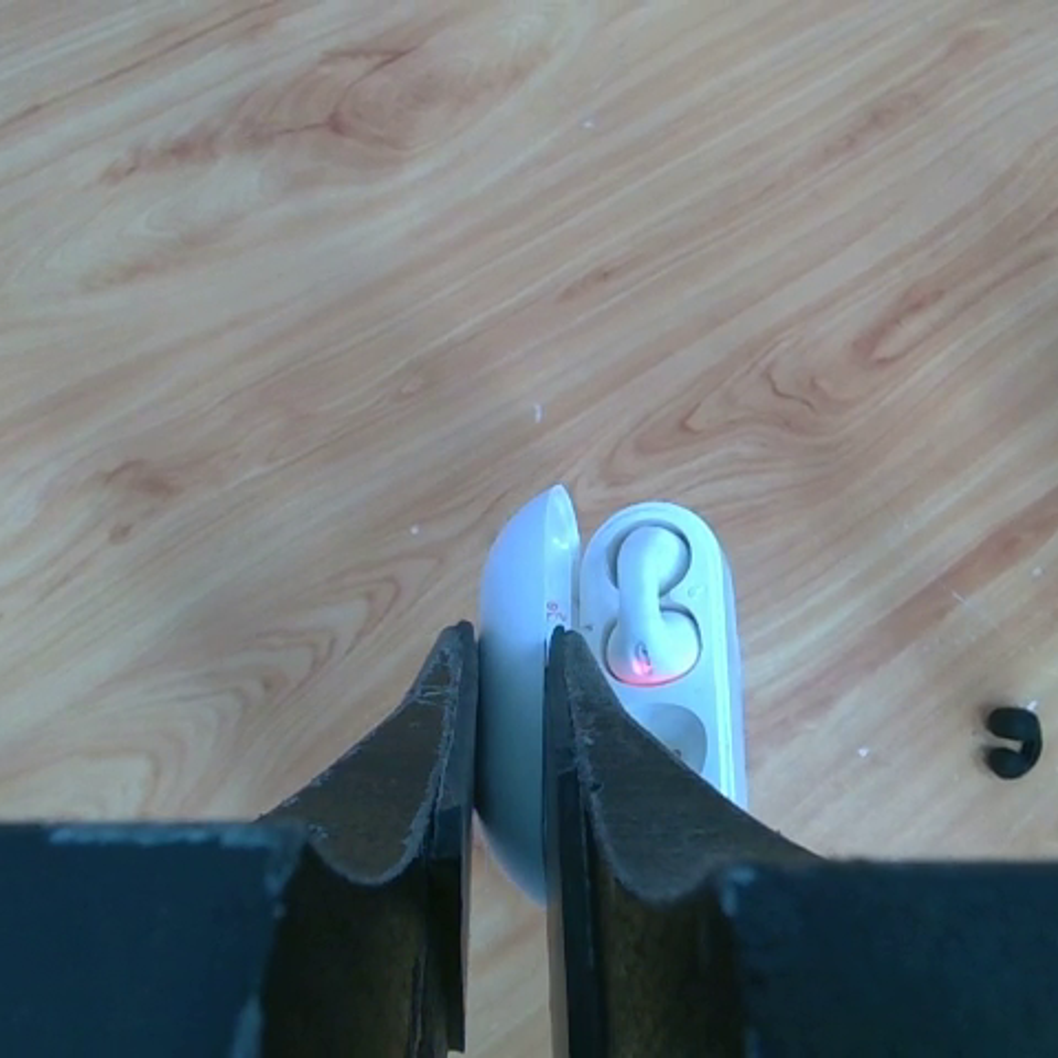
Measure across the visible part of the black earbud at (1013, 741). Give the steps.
True size ≈ 2.6 cm
Edge pixels: (1013, 708), (1013, 779)
Size in the image = 779 - 708 = 71 px
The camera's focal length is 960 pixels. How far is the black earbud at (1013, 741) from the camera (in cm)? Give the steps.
Distance from the camera = focal length × true size / size in the image = 960 × 2.6 / 71 = 35.2 cm
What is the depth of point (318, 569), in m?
0.340
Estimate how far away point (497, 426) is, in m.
0.359
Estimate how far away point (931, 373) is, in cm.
38.6
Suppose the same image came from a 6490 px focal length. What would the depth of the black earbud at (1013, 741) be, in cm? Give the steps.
Distance from the camera = focal length × true size / size in the image = 6490 × 2.6 / 71 = 237.7 cm
